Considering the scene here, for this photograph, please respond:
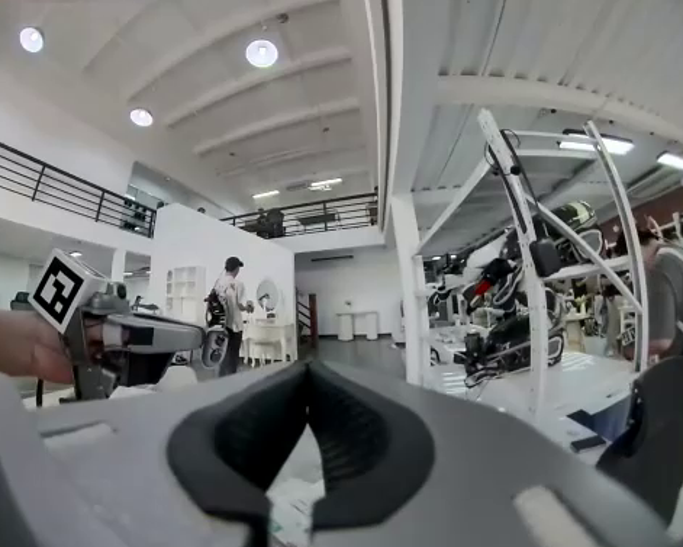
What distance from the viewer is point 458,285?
1100 millimetres

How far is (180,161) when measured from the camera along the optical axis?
17.674ft

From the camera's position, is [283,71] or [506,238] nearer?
[506,238]

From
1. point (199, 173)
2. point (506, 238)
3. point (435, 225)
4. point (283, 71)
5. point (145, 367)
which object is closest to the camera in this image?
point (145, 367)

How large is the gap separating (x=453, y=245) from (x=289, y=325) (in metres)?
2.838

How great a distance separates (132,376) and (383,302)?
5910mm

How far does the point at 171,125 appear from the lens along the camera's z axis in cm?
451.8

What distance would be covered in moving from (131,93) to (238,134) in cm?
336.0

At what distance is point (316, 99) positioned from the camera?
15.758ft

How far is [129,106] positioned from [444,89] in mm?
7590

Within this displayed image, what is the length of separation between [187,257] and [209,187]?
3.838m

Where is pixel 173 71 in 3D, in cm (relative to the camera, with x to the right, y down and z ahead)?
(-383.9, -479.9, 294.6)

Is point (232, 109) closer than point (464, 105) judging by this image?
No

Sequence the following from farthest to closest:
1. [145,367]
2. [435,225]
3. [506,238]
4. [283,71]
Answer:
[283,71], [435,225], [506,238], [145,367]

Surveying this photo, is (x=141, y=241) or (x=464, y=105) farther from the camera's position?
(x=141, y=241)

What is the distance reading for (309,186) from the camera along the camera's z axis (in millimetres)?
7514

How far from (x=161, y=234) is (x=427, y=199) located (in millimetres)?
6178

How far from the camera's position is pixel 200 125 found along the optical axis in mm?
4879

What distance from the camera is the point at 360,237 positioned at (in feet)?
17.457

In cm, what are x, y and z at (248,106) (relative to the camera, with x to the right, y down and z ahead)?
(-244.7, -462.8, 466.9)

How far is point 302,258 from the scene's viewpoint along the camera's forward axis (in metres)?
6.244

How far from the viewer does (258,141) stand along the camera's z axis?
5.931 meters

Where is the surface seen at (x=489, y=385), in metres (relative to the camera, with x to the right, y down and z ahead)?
(0.655, 0.490, 0.840)
